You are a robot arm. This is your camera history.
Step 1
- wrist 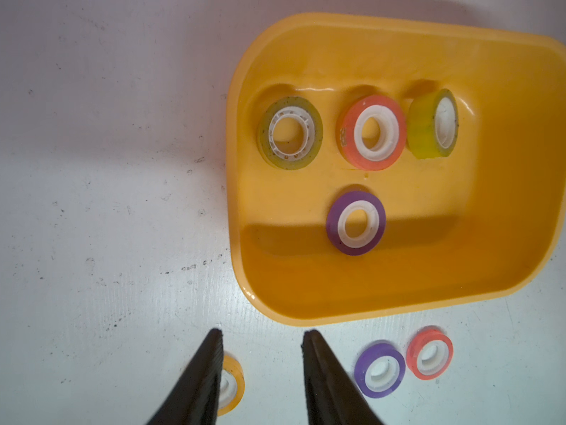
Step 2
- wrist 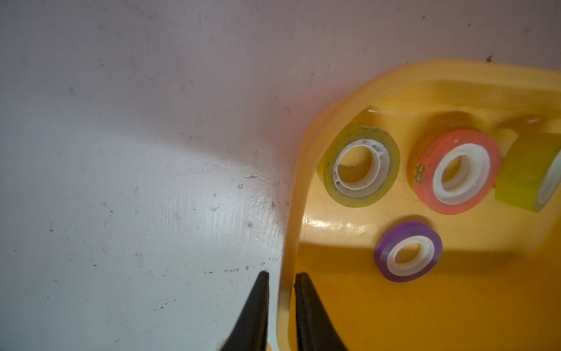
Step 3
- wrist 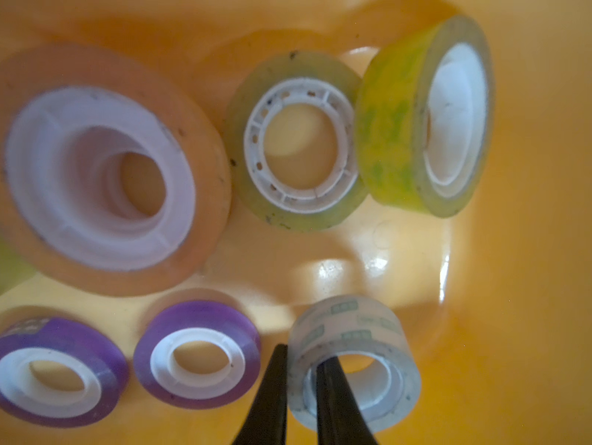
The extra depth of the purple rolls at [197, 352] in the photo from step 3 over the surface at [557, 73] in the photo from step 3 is 5.3 cm.
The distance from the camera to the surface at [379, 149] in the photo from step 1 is 20.3 cm.
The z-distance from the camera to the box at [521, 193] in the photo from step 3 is 8.1 cm.
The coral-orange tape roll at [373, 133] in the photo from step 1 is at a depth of 20.5 cm.
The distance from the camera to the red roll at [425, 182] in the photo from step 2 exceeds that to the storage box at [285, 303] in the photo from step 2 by 4.8 cm.
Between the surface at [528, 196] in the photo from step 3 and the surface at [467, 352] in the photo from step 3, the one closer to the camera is the surface at [528, 196] in the photo from step 3.
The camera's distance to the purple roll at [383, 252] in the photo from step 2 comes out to 16.1 cm.
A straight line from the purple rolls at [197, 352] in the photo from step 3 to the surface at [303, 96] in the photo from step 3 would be 11.3 cm long.
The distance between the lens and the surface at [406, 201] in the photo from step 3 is 6.7 cm.
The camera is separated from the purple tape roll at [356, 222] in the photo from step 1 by 22.0 cm.
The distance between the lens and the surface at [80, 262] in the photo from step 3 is 6.5 cm.
